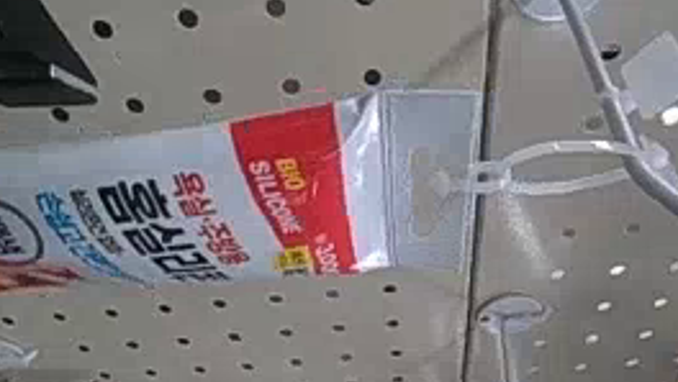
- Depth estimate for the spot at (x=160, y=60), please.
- 195 millimeters
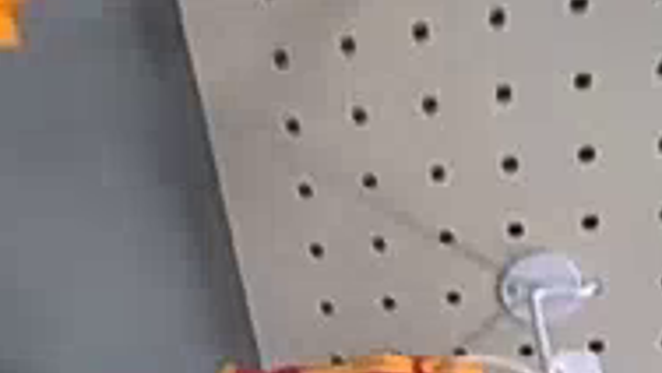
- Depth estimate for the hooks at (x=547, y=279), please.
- 337 millimeters
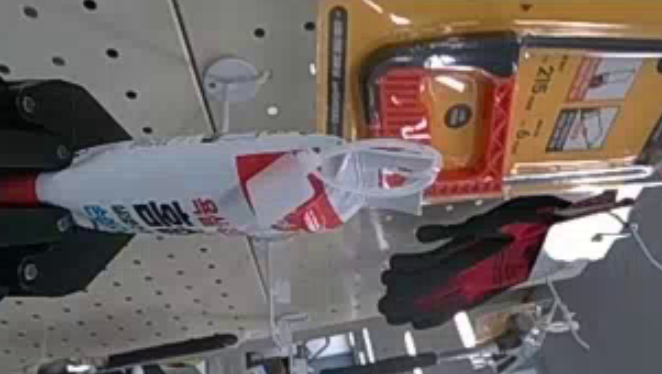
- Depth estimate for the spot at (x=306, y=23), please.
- 274 millimeters
